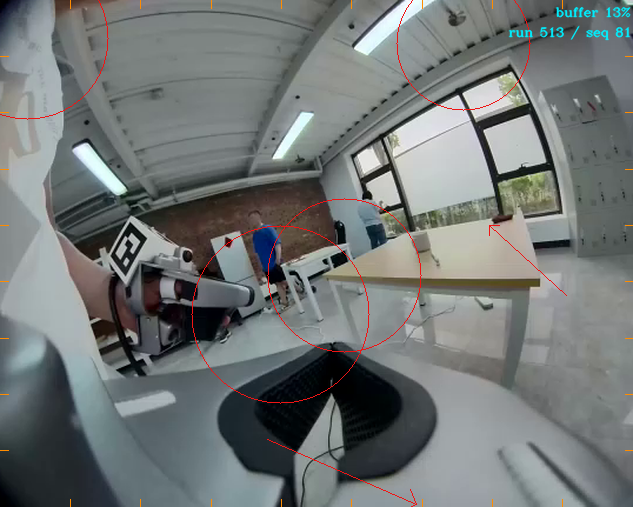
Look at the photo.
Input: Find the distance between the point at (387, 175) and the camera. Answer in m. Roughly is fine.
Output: 3.3
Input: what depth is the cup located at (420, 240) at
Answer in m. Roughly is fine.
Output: 0.8
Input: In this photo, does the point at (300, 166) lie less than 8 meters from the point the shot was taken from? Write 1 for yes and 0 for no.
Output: 1
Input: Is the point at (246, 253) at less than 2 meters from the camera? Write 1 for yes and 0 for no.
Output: 0
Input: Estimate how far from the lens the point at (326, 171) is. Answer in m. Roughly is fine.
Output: 4.4
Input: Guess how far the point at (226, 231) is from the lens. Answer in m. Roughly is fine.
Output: 3.5
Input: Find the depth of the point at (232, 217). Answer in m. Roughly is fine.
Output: 3.6
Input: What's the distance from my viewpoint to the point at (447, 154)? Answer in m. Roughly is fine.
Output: 2.2
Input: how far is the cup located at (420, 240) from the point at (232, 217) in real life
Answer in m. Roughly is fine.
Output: 3.7
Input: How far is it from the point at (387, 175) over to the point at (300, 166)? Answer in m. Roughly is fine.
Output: 2.2
